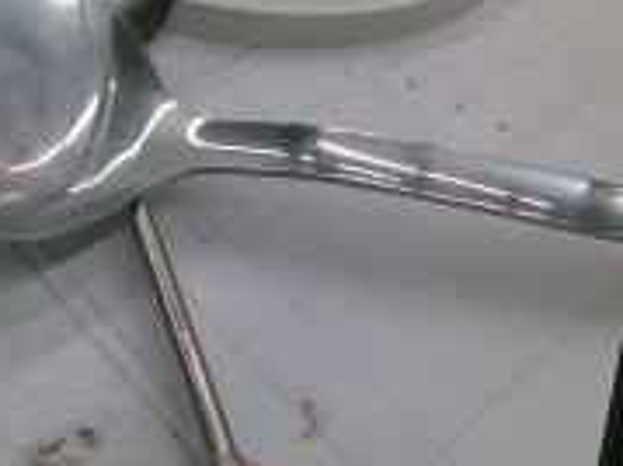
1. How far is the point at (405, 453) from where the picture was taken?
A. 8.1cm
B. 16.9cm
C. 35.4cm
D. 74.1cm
B. 16.9cm
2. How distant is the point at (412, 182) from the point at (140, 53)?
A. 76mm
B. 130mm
A. 76mm
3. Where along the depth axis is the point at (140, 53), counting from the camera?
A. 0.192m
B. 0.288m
A. 0.192m
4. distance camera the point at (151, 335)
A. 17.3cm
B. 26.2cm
A. 17.3cm
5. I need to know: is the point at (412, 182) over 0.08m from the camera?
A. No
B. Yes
B. Yes
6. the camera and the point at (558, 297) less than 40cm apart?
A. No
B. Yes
B. Yes
